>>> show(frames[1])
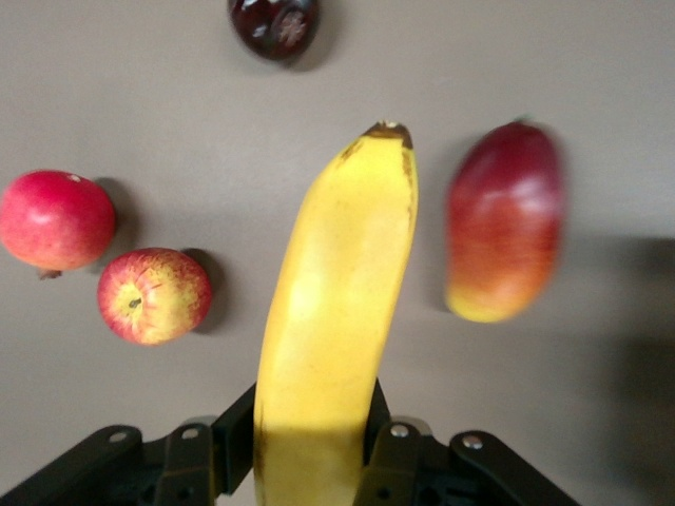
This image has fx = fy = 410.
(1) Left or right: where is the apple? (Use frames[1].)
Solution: Left
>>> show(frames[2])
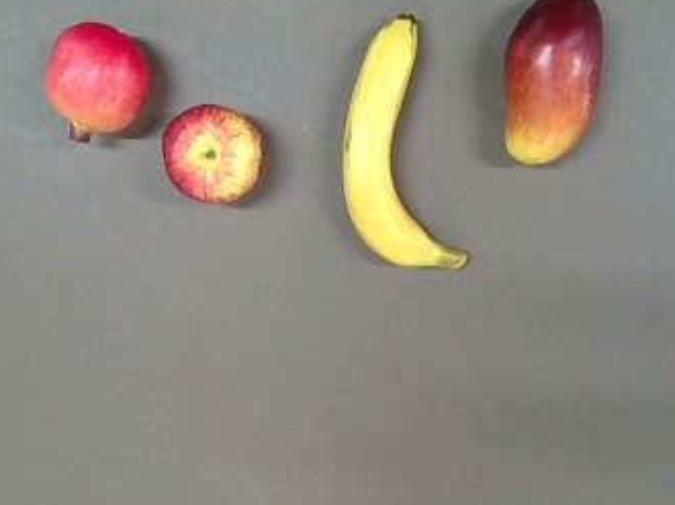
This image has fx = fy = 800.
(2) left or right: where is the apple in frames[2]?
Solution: Left
